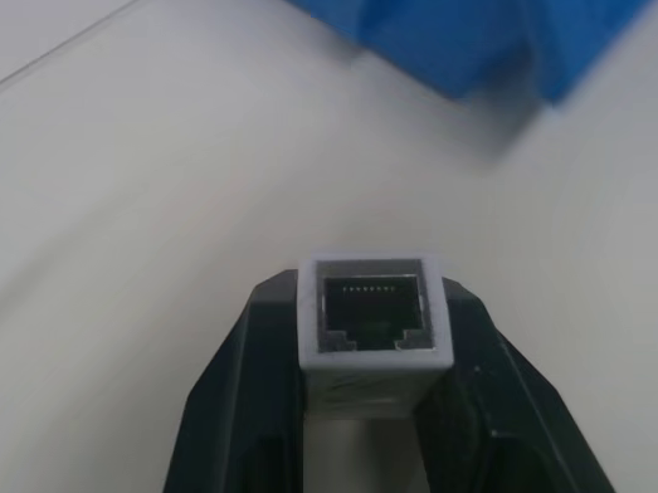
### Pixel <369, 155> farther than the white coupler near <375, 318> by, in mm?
65mm

